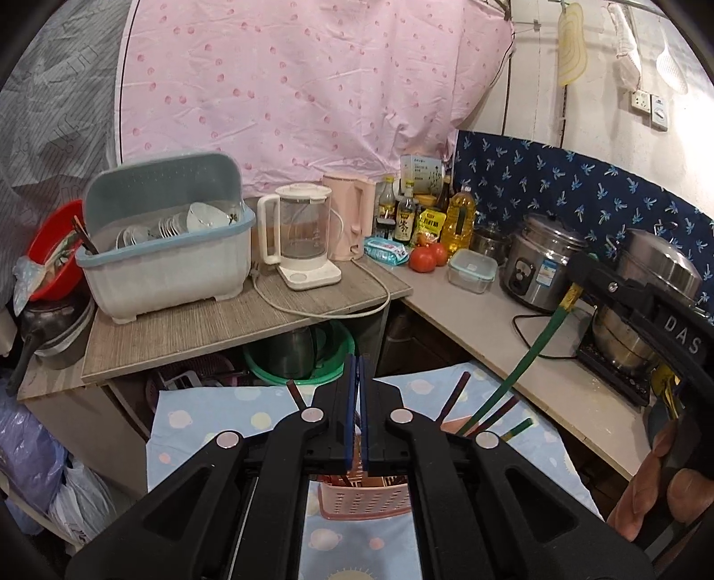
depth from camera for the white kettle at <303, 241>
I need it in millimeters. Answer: About 646 millimeters.
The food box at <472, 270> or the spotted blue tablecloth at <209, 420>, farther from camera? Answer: The food box, I'd say.
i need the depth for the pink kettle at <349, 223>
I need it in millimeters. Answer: Approximately 750 millimeters.
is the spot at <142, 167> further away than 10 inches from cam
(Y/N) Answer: Y.
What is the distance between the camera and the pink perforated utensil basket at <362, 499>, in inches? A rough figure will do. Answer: About 9 inches.
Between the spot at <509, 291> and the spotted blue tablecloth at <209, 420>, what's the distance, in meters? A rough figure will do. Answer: ~0.86 meters
